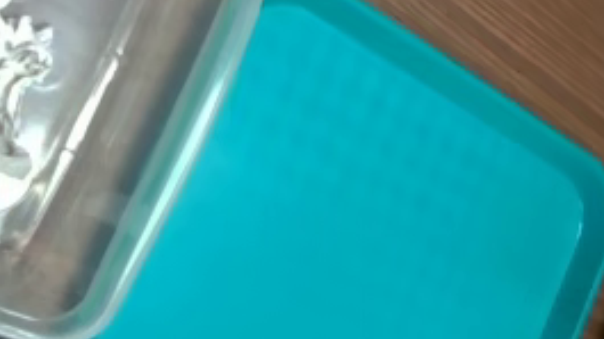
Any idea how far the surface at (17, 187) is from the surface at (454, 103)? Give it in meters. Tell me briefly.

Straight line: 0.242 metres.

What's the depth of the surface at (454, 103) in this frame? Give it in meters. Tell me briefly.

About 0.426 metres from the camera.

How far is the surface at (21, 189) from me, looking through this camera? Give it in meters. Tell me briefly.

About 0.310 metres.

